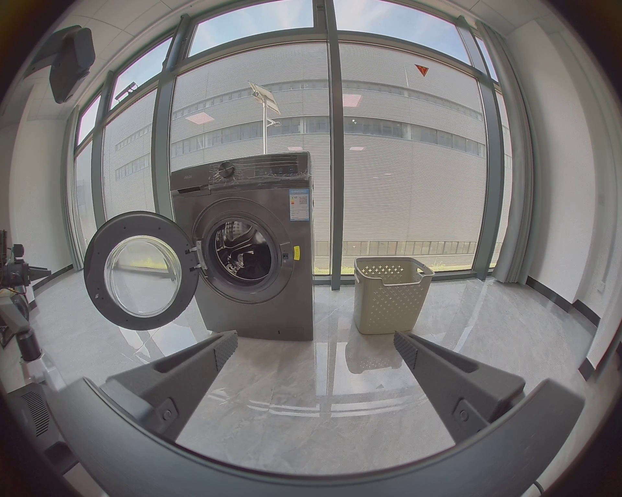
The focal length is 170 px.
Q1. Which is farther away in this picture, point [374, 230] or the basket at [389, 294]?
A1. Point [374, 230]

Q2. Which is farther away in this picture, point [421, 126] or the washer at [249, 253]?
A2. Point [421, 126]

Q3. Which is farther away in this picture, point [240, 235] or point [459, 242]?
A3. Point [459, 242]

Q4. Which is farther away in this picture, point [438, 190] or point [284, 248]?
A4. Point [438, 190]

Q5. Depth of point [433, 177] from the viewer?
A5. ~42 inches

